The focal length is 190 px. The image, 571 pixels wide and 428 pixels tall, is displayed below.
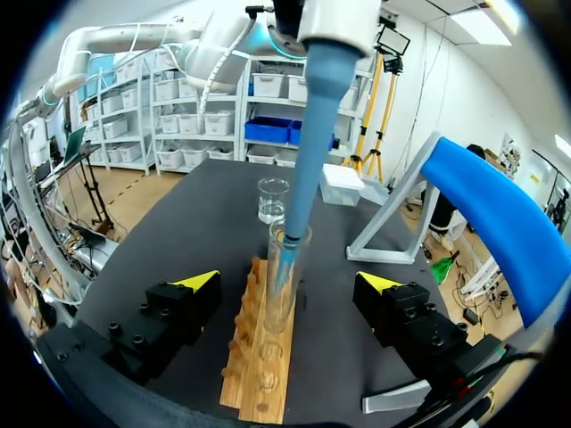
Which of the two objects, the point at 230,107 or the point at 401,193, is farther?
the point at 230,107

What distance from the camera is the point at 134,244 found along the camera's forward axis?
0.952 ft

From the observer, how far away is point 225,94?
153.5cm

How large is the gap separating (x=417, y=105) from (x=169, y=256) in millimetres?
2651

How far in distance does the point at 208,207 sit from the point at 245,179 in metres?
0.172

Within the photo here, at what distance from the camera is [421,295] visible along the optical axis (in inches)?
2.62

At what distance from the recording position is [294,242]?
90 mm

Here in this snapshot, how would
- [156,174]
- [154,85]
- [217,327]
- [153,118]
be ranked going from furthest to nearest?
[156,174] → [153,118] → [154,85] → [217,327]

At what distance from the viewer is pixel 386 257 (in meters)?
0.341

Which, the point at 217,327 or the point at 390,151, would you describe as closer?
the point at 217,327

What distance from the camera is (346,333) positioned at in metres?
0.221

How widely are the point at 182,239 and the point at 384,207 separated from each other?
383 mm

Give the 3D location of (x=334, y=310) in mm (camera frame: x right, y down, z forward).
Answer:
(70, 158, 254)

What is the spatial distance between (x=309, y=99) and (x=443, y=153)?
0.785 feet

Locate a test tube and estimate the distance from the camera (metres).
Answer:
[283, 285], 0.105 metres

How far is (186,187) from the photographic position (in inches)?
19.26

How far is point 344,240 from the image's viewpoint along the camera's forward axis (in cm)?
39.2

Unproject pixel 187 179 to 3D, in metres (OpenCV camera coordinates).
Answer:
(-0.320, -0.091, 0.530)
